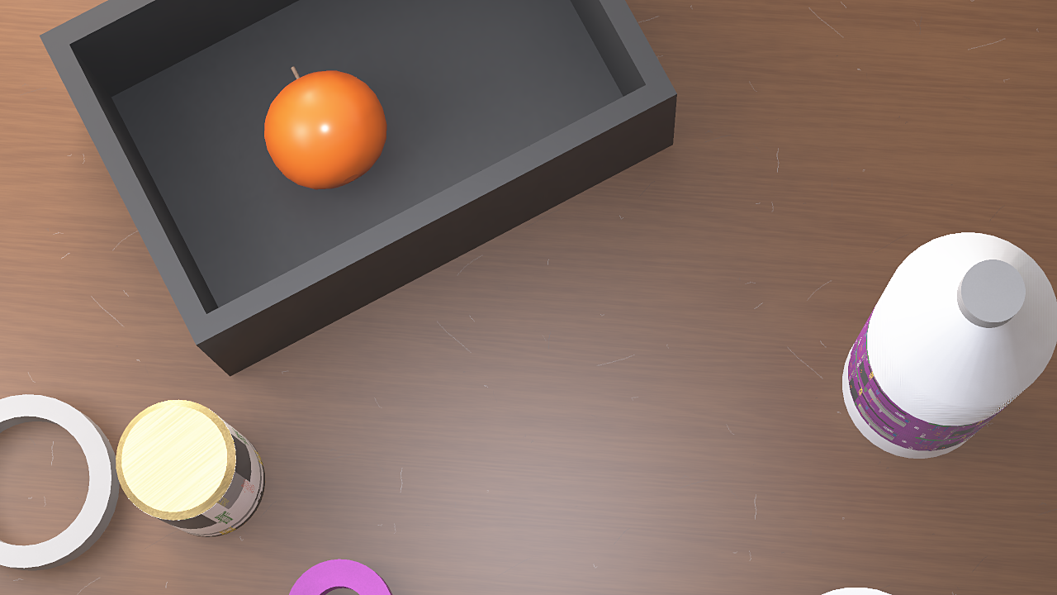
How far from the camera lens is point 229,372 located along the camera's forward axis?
1481mm

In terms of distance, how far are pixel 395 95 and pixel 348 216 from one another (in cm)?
8.0

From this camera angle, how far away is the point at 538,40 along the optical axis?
1.52m

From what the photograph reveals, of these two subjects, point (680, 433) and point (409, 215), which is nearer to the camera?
point (409, 215)

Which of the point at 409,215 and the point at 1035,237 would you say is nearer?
the point at 409,215

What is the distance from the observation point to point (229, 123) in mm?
1516

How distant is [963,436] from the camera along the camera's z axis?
1.38 m

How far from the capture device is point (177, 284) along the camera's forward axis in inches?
54.35

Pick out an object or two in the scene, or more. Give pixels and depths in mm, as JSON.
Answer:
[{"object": "bottle", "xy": [950, 345], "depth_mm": 1208}]

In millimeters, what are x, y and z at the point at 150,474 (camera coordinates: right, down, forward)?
(-206, 96, 1360)

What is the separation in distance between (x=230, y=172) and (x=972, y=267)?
1.703ft

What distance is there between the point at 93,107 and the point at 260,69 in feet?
0.49

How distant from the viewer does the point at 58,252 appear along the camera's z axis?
1.51 meters

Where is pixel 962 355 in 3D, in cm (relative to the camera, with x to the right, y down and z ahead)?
(21.0, 2.8, 120.9)

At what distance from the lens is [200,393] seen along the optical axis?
58.70 inches

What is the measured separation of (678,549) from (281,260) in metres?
0.29

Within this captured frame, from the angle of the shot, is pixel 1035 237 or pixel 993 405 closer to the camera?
pixel 993 405

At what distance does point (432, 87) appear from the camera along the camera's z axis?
1.52 metres
